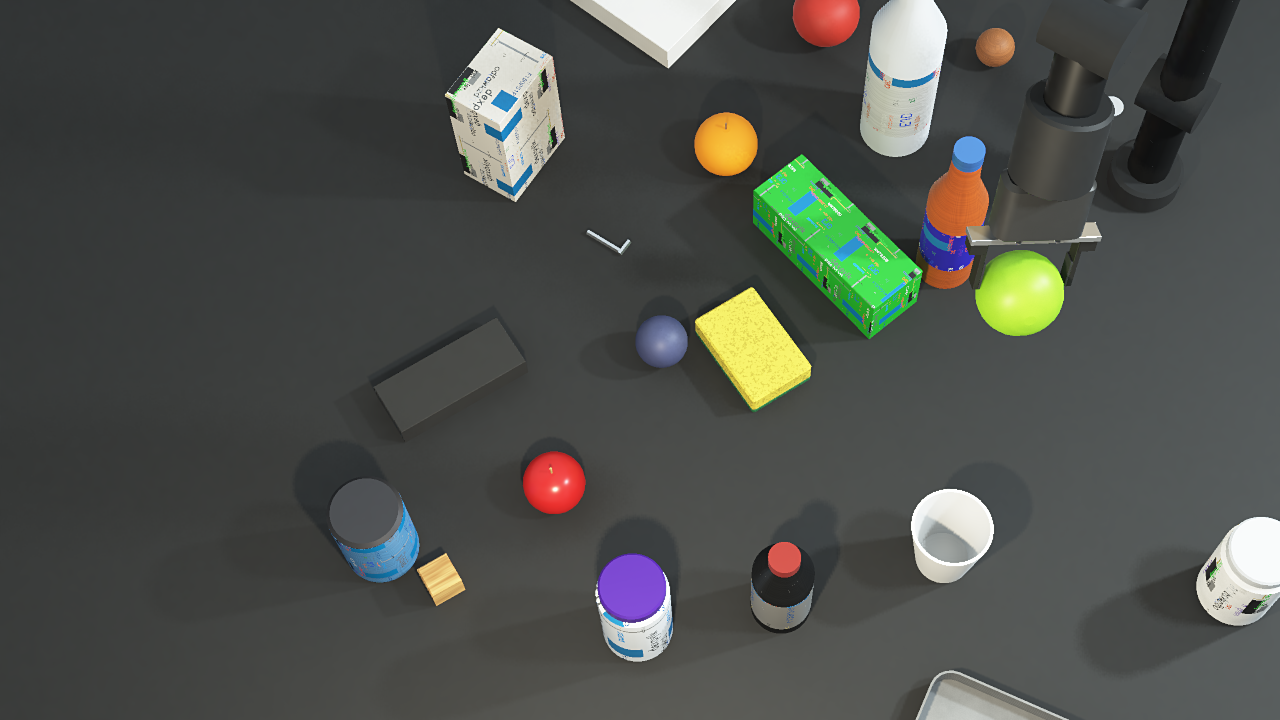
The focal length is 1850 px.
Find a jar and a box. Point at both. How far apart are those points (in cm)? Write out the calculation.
Jar: at (1243, 573), depth ≈ 168.0 cm
Box: at (836, 246), depth ≈ 189.9 cm
Offset in the image plane ≈ 46.6 cm
Depth offset = 189.9 - 168.0 = 21.9 cm
Straight-line distance = √(offset in the image plane² + depth offset²) = √(46.6² + 21.9²) = 51.5 cm
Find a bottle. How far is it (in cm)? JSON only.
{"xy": [951, 217], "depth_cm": 182.3}
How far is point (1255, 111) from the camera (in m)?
2.028
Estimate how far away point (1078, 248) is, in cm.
157.3
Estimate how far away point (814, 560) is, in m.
1.832
